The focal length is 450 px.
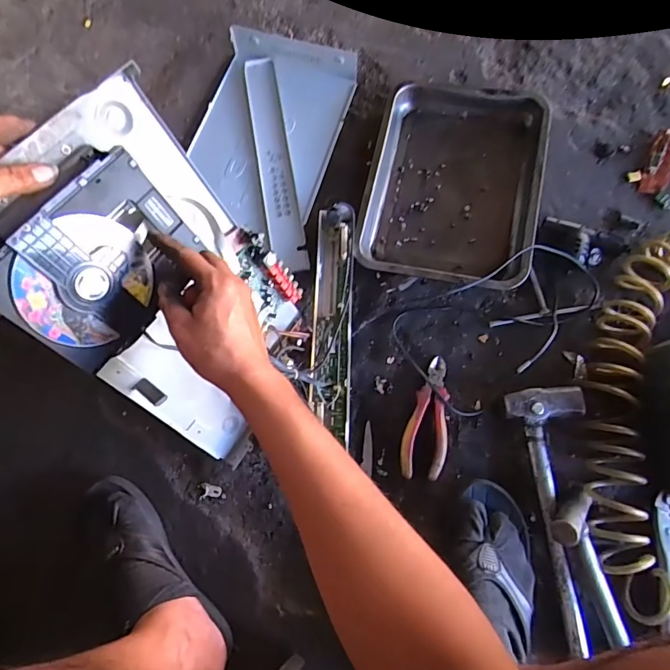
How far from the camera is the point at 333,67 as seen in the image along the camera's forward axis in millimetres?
801

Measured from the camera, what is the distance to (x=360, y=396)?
68.0 cm

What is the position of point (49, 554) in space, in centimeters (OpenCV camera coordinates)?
(-39.5, 30.3, 62.3)

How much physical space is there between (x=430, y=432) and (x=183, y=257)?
0.413 metres

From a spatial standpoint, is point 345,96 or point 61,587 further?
point 345,96

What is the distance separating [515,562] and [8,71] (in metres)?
1.164

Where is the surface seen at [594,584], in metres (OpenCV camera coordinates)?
(0.322, 0.310, 0.560)

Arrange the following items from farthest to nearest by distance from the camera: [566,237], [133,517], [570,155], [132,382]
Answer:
[570,155], [566,237], [133,517], [132,382]

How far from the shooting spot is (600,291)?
0.685 metres

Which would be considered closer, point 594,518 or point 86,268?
point 86,268

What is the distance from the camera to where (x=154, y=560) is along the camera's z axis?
1.841 feet

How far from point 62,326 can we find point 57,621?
1.440ft

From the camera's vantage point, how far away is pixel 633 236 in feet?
2.363

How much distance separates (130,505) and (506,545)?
488 millimetres

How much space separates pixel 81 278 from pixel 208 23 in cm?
71.0

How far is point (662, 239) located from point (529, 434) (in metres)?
0.347

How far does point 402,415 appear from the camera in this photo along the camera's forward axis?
65.9 centimetres

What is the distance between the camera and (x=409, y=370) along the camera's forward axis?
2.226 ft

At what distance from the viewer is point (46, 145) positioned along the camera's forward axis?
0.399m

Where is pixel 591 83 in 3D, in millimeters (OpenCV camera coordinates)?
(457, -448, 802)

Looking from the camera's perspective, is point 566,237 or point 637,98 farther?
point 637,98

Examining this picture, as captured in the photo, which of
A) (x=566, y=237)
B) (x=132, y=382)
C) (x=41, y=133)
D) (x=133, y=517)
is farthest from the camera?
(x=566, y=237)

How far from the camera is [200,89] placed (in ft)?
2.684
